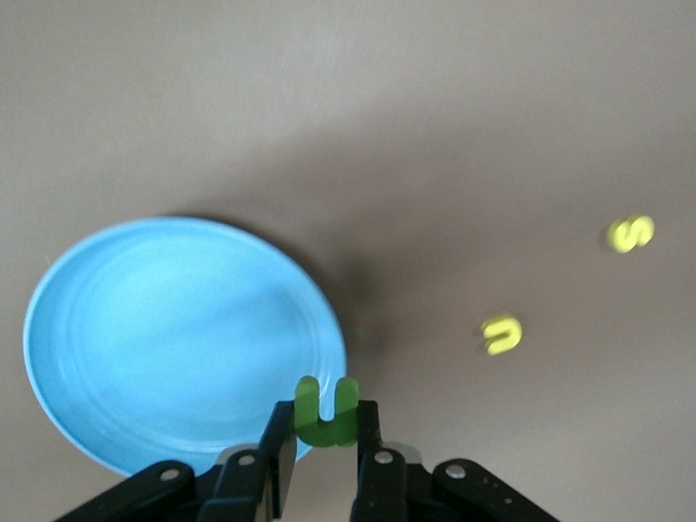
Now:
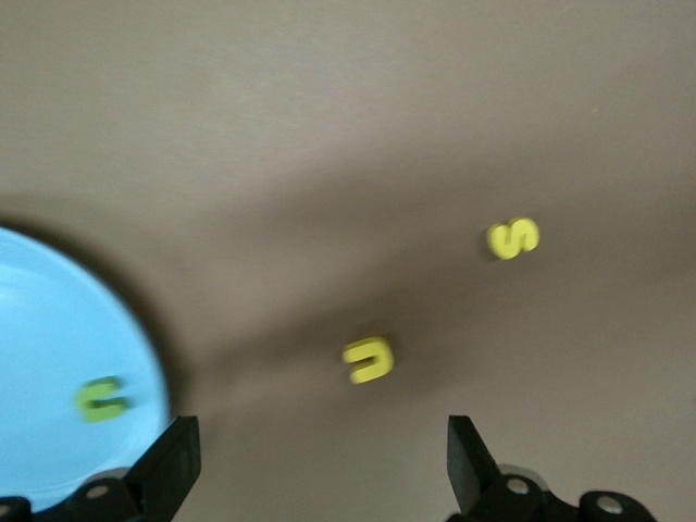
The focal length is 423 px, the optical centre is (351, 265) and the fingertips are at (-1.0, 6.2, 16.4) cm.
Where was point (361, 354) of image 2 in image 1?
[497, 330]
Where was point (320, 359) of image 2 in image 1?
[463, 331]
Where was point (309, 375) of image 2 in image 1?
[452, 346]
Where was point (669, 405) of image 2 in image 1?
out of view
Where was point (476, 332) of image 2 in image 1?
[590, 313]
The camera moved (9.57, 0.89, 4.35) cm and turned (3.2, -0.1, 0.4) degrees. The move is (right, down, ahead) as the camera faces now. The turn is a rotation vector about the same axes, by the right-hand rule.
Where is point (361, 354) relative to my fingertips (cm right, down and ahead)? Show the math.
Same point in image 1: (497, 330)
Lens distortion: small
Without the rotation = (497, 330) rotated by (-3.2, 0.1, -0.4) degrees = (500, 353)
Parallax in x = 500 - 361 = 139 px
Pixels from centre = 500 - 351 = 149 px
Depth = (focal length * move right - pixels from centre * move ahead) / parallax = (423 * 9.57 - 149 * 4.35) / 139 = (4048.11 - 648.15) / 139 = 3399.96 / 139 = 24.5 cm
Right of the camera = (x - centre x) * depth / focal length = (361 - 351) * 24.5 / 423 = 0.6 cm
Down from the camera = (y - centre y) * depth / focal length = (354 - 265) * 24.5 / 423 = 5.2 cm
From the fingertips = (right, down, depth) - fingertips = (0.6, 5.2, 24.5) - (-1.0, 6.2, 16.4) = (1.6, -1.0, 8.1) cm
If I closed now, would that point be between the fingertips? no
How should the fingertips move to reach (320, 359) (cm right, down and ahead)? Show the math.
Same point in image 1: (463, 331)
Lens distortion: small
Without the rotation = (463, 331) rotated by (-3.2, 0.1, -0.4) degrees = (465, 355)
Parallax in x = 465 - 320 = 145 px
Pixels from centre = 465 - 351 = 114 px
Depth = (focal length * move right - pixels from centre * move ahead) / parallax = (423 * 9.57 - 114 * 4.35) / 145 = (4048.11 - 495.9) / 145 = 3552.21 / 145 = 24.5 cm
Right of the camera = (x - centre x) * depth / focal length = (320 - 351) * 24.5 / 423 = -1.8 cm
Down from the camera = (y - centre y) * depth / focal length = (359 - 265) * 24.5 / 423 = 5.4 cm
From the fingertips = (right, down, depth) - fingertips = (-1.8, 5.4, 24.5) - (-1.0, 6.2, 16.4) = (-0.8, -0.8, 8.1) cm
If I closed now, would that point be between the fingertips? no
